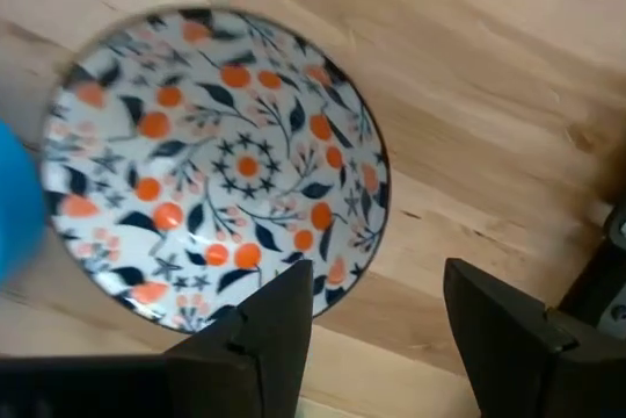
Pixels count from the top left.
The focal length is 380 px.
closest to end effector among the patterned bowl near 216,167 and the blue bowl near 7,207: the patterned bowl
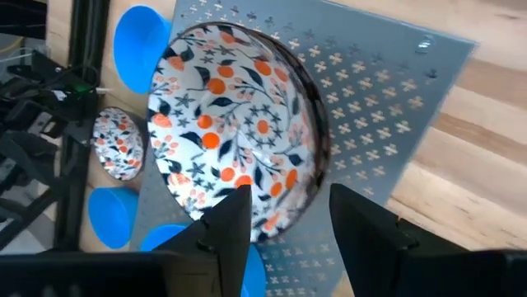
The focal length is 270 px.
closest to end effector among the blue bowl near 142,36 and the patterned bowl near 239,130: the patterned bowl
